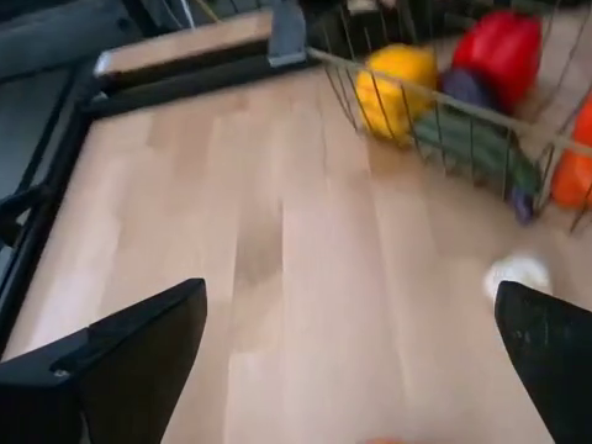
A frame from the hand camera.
Checking: how far is point (x=53, y=207) from my camera right now?
0.537m

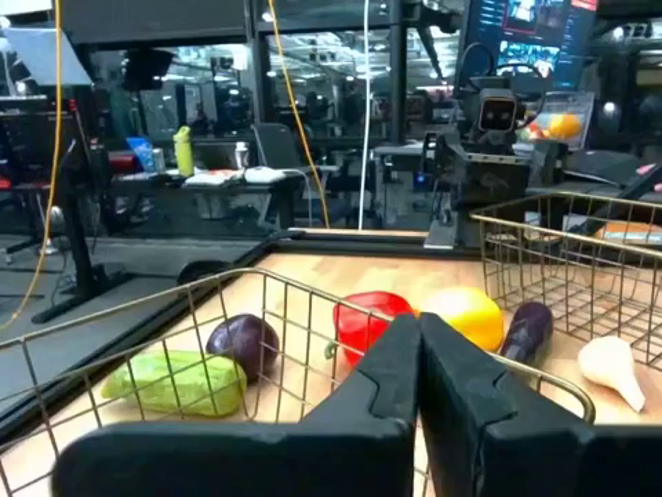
Checking: how far is point (x=191, y=222) from my camera right now?
3.684m

